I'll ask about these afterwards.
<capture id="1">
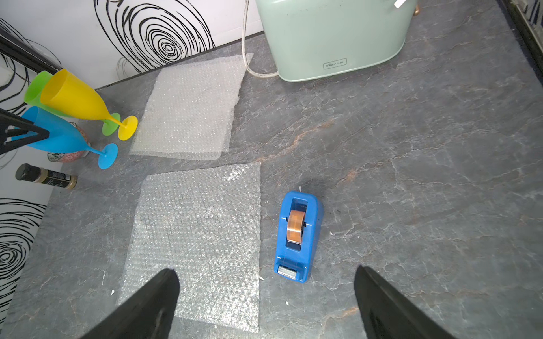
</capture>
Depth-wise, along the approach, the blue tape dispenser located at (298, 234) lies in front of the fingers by 0.131 meters.
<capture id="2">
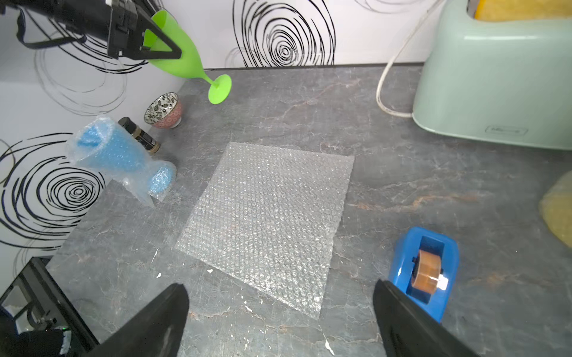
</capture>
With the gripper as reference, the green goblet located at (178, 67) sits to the left.
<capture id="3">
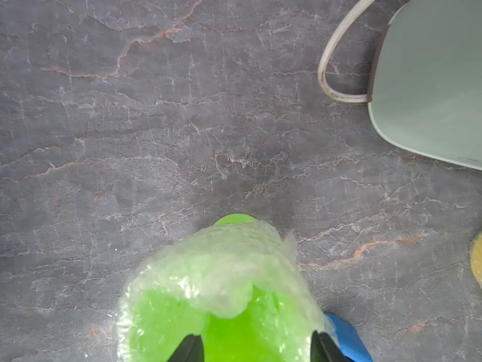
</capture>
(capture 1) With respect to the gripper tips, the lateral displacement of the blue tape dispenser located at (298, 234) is 0.043 meters right.
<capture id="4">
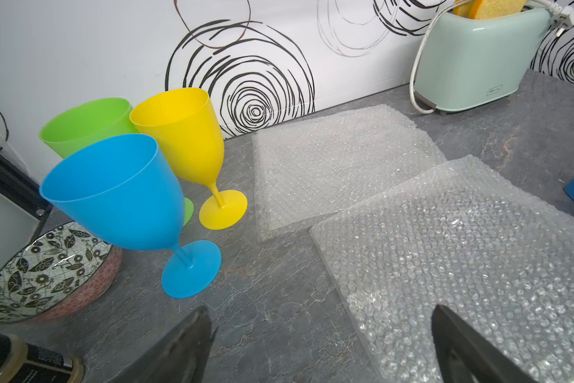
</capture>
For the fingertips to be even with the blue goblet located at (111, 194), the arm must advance 0.085 meters.
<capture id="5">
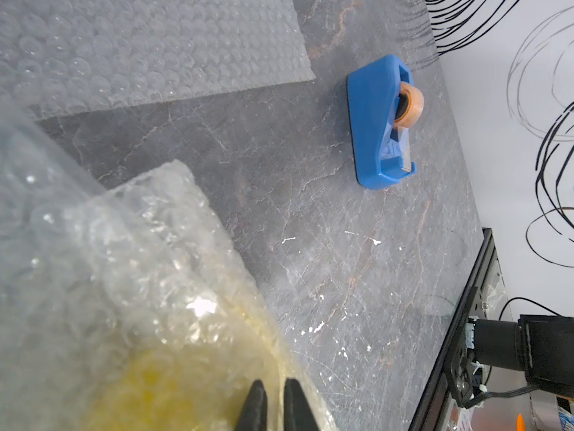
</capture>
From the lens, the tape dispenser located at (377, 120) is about 0.285 meters away.
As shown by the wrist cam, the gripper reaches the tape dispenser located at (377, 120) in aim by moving up.
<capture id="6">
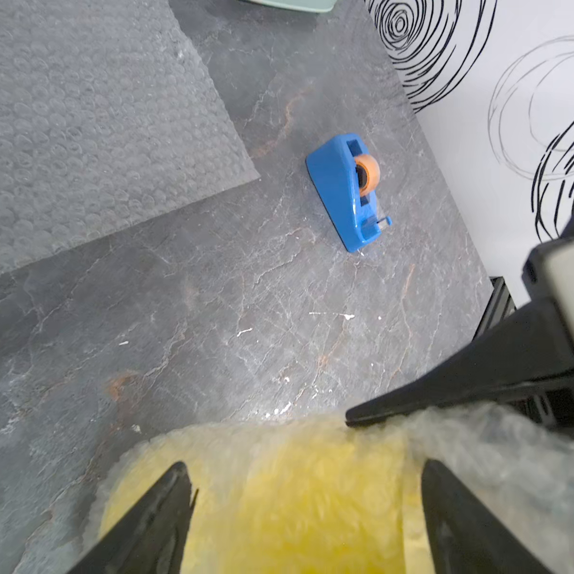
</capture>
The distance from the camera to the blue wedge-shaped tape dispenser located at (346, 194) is 0.354 meters.
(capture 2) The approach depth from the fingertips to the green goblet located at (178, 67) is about 0.386 meters.
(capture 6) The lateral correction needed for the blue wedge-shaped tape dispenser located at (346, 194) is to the right.
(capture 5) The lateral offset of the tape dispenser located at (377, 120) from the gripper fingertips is 0.104 meters right.
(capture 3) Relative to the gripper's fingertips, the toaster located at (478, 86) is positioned 0.141 meters right, 0.084 meters up and 0.109 meters forward.
